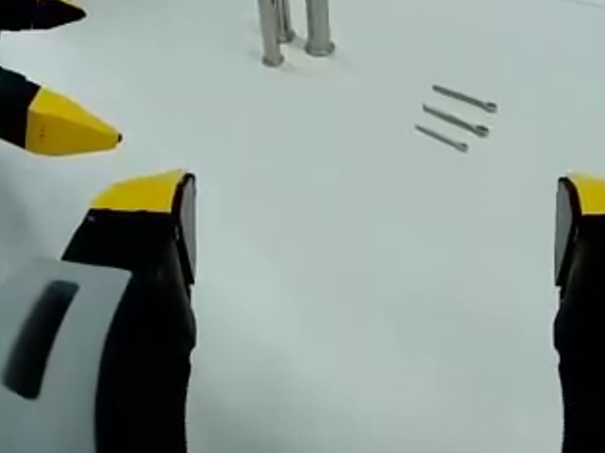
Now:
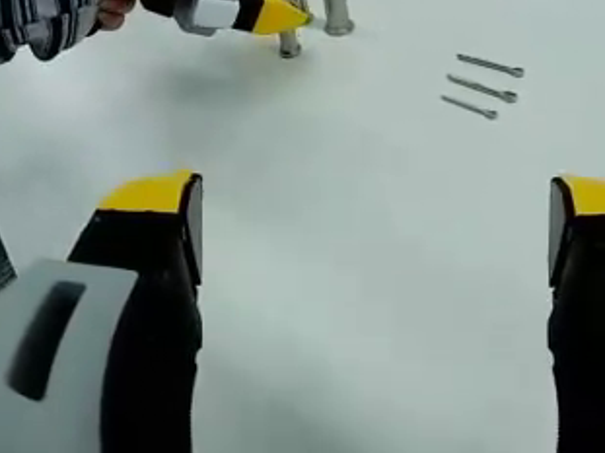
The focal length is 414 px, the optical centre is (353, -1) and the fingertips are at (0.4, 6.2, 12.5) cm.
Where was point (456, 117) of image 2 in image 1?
[428, 147]
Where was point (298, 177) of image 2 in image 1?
[277, 191]
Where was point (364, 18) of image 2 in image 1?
[343, 43]
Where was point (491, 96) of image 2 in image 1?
[463, 129]
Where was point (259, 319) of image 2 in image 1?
[240, 325]
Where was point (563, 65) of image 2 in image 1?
[536, 102]
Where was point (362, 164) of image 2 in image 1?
[337, 184]
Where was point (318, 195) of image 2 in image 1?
[295, 210]
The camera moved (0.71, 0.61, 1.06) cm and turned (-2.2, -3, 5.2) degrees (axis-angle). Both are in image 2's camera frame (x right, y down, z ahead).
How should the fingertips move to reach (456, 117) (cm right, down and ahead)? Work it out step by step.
In image 1: (428, 147)
Lens distortion: small
Corrected for the turn = (428, 147) rotated by (2.2, 3, -5.2) degrees = (462, 123)
Parallax in x = 462 - 456 = 6 px, too small to triangulate
Depth by eye ~ 24.3 cm
Right of the camera ~ 6.3 cm
Down from the camera ~ 7.3 cm
From the fingertips = (right, down, depth) - fingertips = (6.3, 7.3, 24.3) - (0.4, 6.2, 12.5) = (5.9, 1.1, 11.8) cm
Between the fingers? no
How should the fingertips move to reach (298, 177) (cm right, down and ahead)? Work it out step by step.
In image 1: (277, 191)
Lens distortion: too large to triangulate
Depth by eye ~ 21.3 cm
Right of the camera ~ -3.1 cm
Down from the camera ~ 9.9 cm
From the fingertips = (right, down, depth) - fingertips = (-3.1, 9.9, 21.3) - (0.4, 6.2, 12.5) = (-3.5, 3.7, 8.8) cm
Between the fingers? no
